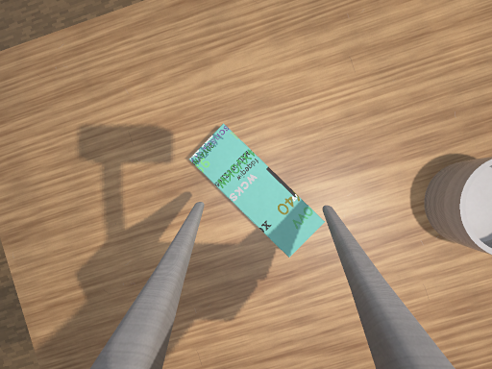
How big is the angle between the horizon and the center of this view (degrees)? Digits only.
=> 88
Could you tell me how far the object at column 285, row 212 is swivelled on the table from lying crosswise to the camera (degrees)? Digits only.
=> 44
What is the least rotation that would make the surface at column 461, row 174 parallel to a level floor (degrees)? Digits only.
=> 88
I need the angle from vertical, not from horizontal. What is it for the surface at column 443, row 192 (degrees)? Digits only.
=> 3
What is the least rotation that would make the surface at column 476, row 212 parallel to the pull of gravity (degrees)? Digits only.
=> 90
